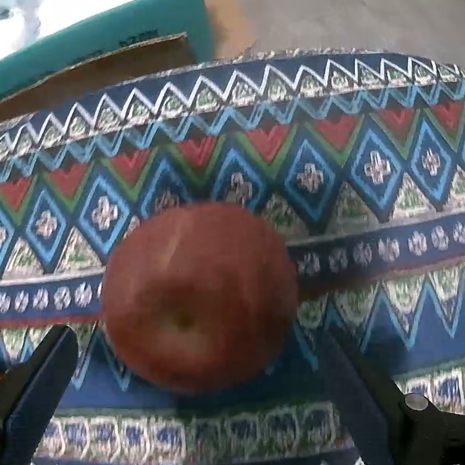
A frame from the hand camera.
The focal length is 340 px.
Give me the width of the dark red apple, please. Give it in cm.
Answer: Maybe 6.8 cm.
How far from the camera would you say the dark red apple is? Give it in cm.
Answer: Approximately 10.1 cm.
